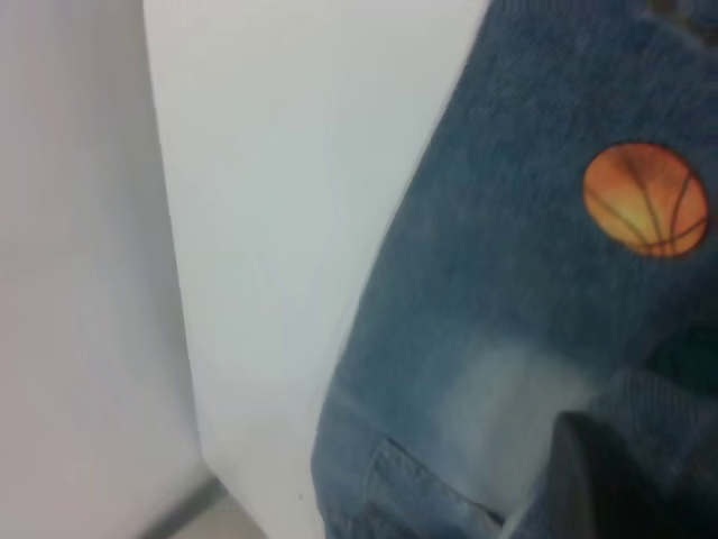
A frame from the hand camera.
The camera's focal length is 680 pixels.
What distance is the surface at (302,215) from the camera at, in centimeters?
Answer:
The camera is 27.0 centimeters from the surface at (302,215).
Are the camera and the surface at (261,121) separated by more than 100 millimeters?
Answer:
Yes.
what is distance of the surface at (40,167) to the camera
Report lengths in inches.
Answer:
Roughly 14.7 inches.
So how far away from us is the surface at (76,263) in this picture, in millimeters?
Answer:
The depth is 448 millimeters.
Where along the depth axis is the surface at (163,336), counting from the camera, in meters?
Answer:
It's about 0.601 meters away.
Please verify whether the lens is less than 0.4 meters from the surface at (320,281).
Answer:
Yes.
